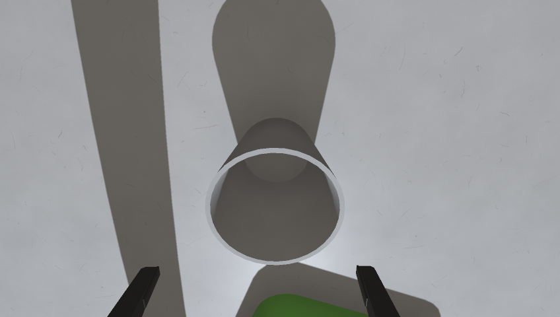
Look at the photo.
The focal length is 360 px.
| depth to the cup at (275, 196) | 10.9in |
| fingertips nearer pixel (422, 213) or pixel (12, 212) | pixel (422, 213) |
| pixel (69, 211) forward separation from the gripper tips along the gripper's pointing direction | 5.4in |
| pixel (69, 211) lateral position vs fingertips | 6.8in left |
